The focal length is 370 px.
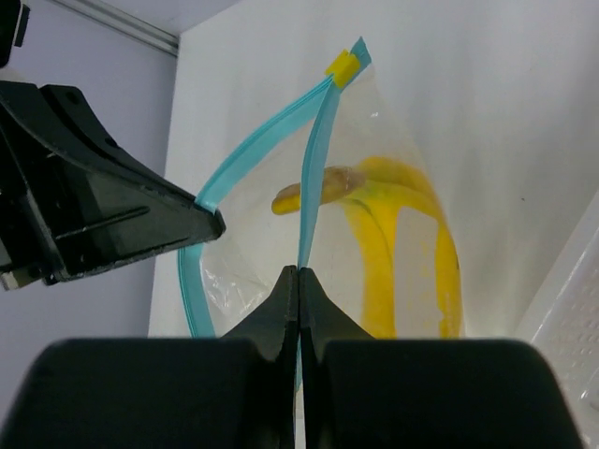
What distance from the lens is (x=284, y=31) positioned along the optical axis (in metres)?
0.508

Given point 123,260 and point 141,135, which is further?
point 141,135

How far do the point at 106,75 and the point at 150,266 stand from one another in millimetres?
372

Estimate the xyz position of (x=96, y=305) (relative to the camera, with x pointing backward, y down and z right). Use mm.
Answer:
(-681, 144, -387)

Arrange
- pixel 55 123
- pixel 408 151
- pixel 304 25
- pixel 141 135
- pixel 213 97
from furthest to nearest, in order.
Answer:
1. pixel 141 135
2. pixel 213 97
3. pixel 304 25
4. pixel 408 151
5. pixel 55 123

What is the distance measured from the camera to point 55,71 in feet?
2.002

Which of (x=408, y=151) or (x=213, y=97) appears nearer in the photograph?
(x=408, y=151)

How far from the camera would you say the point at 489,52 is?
0.325m

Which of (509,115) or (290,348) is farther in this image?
(509,115)

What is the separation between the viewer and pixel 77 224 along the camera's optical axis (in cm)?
18.5

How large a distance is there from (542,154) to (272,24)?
0.410 m

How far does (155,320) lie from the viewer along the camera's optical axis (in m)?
0.698

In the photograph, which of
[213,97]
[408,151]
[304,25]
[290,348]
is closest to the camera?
[290,348]

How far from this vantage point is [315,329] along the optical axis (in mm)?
85

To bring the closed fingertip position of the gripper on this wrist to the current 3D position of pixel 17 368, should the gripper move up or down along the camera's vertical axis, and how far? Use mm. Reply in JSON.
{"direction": "down", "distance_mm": 211}

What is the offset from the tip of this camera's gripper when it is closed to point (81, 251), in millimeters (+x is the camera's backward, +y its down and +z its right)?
(-39, -8, -113)

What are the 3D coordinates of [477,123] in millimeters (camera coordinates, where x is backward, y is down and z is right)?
(-327, -95, 157)

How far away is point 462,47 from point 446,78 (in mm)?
30

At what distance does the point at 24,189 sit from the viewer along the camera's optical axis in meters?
0.173

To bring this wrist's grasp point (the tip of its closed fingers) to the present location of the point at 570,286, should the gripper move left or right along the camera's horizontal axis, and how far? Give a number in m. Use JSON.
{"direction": "right", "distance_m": 0.142}

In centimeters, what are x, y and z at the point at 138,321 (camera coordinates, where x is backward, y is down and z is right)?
(-74.1, 18.9, -33.6)

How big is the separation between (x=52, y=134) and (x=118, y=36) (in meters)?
0.638

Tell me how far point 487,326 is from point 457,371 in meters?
0.319

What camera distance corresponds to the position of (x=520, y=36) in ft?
1.011

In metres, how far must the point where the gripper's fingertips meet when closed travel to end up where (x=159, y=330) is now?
0.622

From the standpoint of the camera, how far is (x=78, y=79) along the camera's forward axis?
635 millimetres

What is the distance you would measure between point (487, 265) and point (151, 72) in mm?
711
